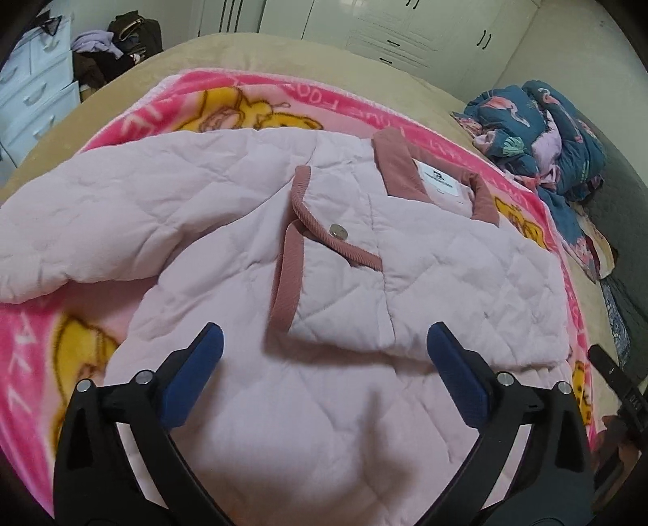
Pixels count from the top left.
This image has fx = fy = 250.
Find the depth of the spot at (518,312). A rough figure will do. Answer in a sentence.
It's roughly 190 millimetres from the lens.
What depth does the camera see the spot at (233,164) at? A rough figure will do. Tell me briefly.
211 millimetres from the camera.
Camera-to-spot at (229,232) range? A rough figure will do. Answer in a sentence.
The camera is 180 millimetres from the spot at (229,232).
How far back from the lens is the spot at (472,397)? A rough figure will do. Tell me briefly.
Approximately 64 millimetres.
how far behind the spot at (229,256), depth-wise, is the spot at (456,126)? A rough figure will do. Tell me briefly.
567 millimetres, approximately.
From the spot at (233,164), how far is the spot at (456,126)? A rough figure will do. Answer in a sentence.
It's about 879 millimetres.
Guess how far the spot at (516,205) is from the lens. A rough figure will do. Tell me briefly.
Looks like 484 millimetres.
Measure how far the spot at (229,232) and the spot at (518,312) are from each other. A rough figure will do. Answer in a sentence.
I'd say 279 millimetres.
